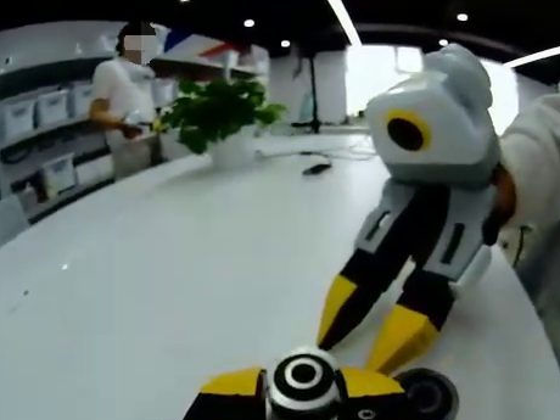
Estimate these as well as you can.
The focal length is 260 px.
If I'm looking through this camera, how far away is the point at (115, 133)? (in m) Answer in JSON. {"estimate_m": 1.130}
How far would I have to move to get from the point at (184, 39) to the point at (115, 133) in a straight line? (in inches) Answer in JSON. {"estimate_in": 106.2}
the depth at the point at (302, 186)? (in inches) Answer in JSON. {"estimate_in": 20.1}
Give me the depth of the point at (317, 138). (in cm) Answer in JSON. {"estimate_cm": 149.8}
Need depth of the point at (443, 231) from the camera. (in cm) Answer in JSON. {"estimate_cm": 12.3}
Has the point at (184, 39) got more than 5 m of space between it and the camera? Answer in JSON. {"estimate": false}
